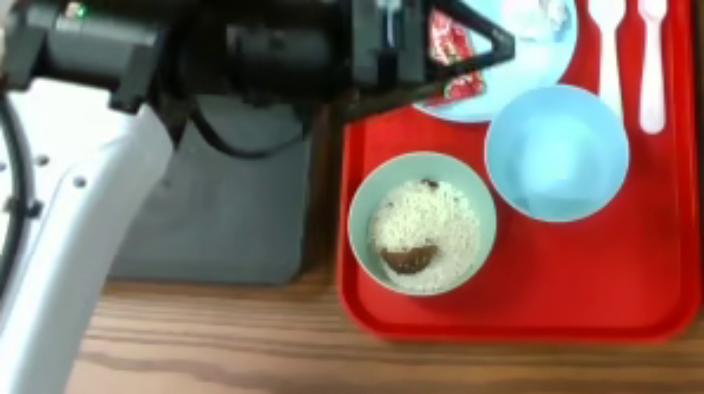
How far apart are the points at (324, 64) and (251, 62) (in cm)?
4.0
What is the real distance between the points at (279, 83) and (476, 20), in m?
0.113
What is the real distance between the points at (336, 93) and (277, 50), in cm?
3.9
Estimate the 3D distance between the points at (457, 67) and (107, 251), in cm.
20.9
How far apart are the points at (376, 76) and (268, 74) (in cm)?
5.8
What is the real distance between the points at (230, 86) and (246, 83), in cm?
2.0
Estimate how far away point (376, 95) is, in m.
0.575
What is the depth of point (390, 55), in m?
0.574
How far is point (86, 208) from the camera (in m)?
0.444
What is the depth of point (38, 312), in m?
0.423
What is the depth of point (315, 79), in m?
0.589
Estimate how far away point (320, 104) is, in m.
0.611
